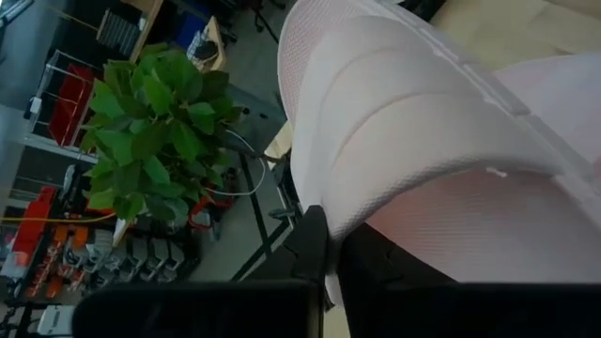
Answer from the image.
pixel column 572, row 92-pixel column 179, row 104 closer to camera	Pixel column 572, row 92.
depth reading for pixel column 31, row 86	384.1 cm.
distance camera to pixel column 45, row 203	241.7 cm.
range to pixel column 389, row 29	11.5 cm.
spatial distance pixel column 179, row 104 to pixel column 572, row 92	32.7 cm.
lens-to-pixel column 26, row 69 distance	376.4 cm.
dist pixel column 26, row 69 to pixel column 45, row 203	245.8 cm.
